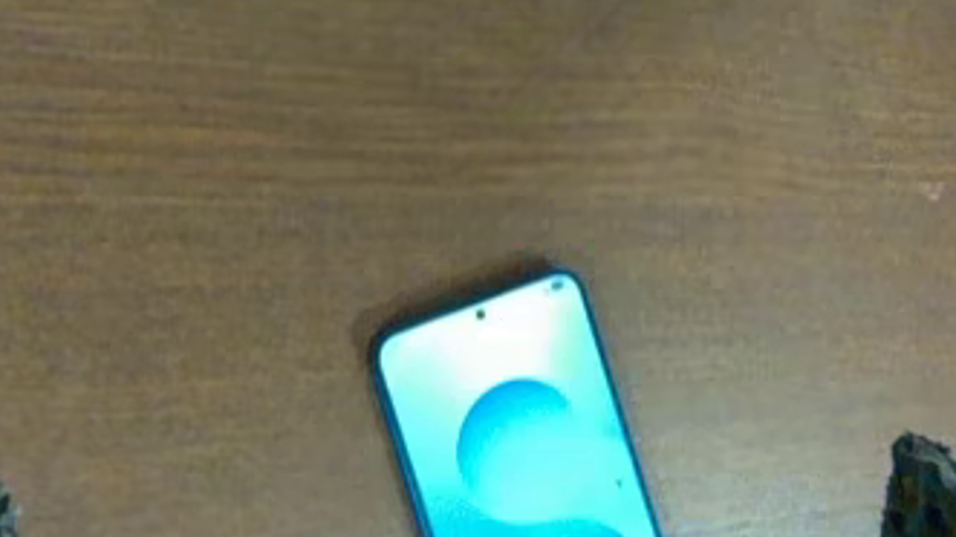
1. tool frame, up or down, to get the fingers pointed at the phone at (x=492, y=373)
Move down.
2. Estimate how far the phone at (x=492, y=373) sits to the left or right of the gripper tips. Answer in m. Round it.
Probably 0.01 m to the right.
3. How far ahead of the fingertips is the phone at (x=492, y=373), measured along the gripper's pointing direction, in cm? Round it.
17 cm ahead.
